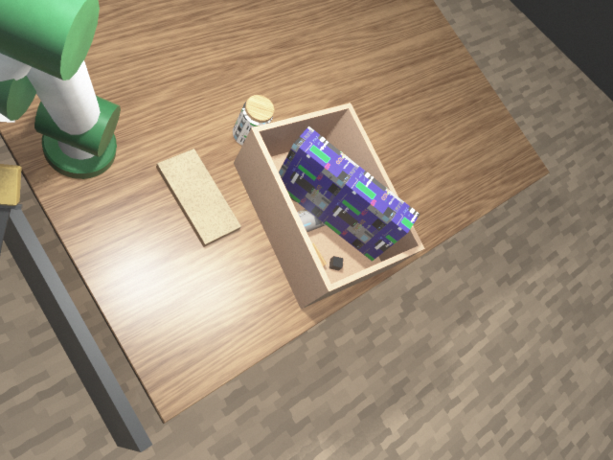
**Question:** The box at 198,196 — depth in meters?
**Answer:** 1.22

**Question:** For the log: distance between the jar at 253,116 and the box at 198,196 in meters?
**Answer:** 0.22

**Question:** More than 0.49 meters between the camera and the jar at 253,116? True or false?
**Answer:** True.

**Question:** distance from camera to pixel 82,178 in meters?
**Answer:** 1.17

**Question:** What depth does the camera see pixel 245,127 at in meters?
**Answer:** 1.26

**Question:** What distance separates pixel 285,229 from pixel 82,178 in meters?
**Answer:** 0.44

